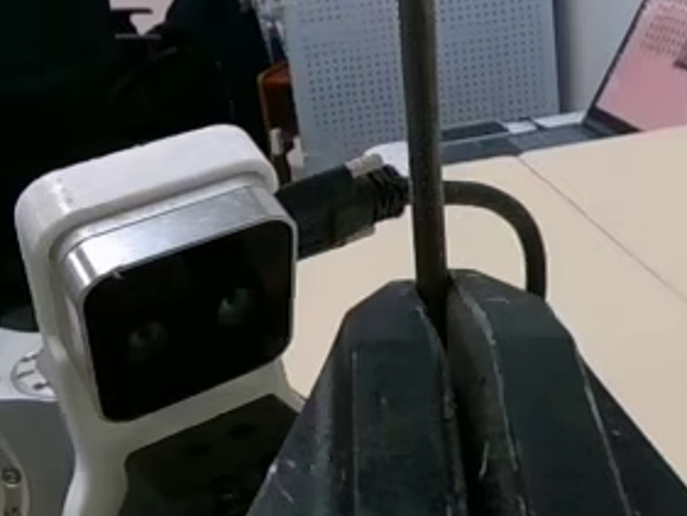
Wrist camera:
Determine the distance from the spot at pixel (55, 365) to the spot at pixel (226, 397).
Options: 1.6 cm | 3.4 cm
3.4 cm

i need the depth for the spot at pixel (262, 495)
Options: 7.0 cm | 11.8 cm
7.0 cm

Of the spot at pixel (316, 480) and the spot at pixel (152, 480), which sits deeper in the scene?
Options: the spot at pixel (152, 480) | the spot at pixel (316, 480)
the spot at pixel (152, 480)

the depth at the spot at pixel (226, 397)?
Options: 19.5 cm | 10.6 cm | 66.0 cm | 35.8 cm
19.5 cm

